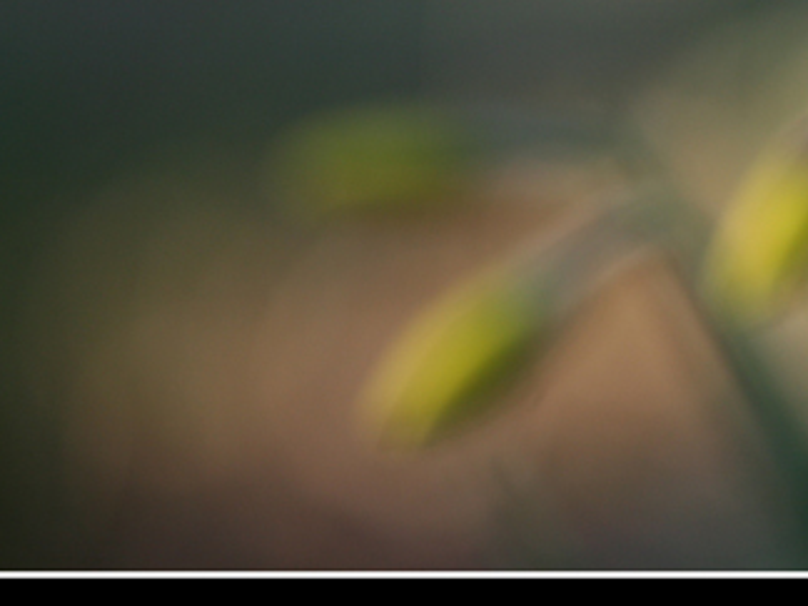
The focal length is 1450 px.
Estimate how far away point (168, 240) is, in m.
0.235
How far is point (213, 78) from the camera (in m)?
0.242
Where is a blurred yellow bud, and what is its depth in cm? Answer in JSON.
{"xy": [492, 327], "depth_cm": 21.7}
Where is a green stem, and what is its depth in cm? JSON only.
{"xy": [759, 387], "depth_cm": 23.0}
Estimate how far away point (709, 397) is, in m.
0.248
